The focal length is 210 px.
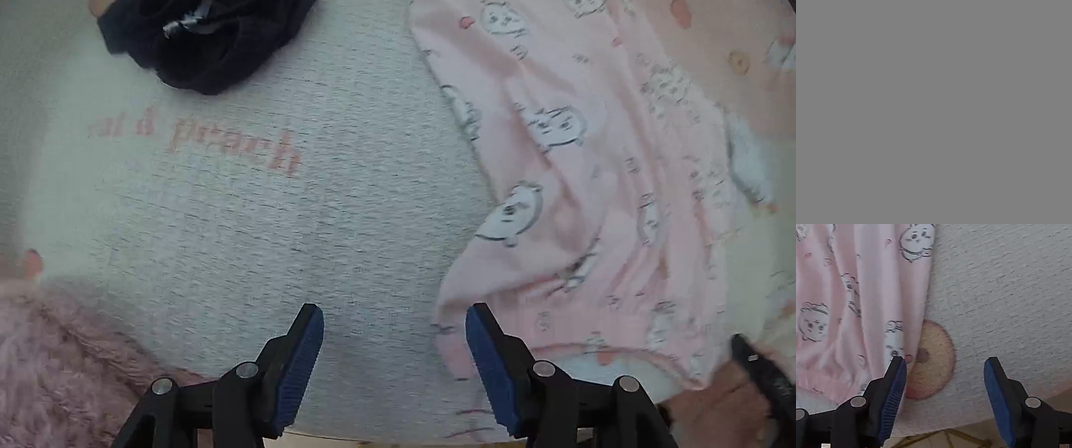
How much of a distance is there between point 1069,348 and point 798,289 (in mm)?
305

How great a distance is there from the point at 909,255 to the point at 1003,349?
0.396ft

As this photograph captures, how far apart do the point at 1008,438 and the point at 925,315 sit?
0.128 metres

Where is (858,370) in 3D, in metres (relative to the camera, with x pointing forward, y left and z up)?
(0.188, 0.070, -0.033)

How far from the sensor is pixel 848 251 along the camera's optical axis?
0.214 meters

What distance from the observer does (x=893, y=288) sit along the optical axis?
18.6cm

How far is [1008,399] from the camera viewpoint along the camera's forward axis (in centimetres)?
8.2

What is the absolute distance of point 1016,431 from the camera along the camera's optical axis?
69mm

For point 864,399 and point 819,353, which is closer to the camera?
point 864,399

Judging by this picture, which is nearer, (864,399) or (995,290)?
(864,399)

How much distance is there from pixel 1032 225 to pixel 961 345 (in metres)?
0.127

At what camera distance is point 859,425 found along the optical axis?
7.3 cm

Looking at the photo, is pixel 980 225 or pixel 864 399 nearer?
pixel 864 399

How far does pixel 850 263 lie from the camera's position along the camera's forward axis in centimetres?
21.0

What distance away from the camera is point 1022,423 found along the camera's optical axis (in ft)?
0.234

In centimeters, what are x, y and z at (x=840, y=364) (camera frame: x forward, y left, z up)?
(19.4, 9.1, -3.0)

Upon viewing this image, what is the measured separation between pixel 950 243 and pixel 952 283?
40mm

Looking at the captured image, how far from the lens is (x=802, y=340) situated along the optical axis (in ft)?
0.716

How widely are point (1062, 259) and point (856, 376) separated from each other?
0.698 feet

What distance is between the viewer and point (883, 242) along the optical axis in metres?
0.200

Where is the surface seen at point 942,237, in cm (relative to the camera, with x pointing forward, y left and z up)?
(18.4, -0.8, 9.2)
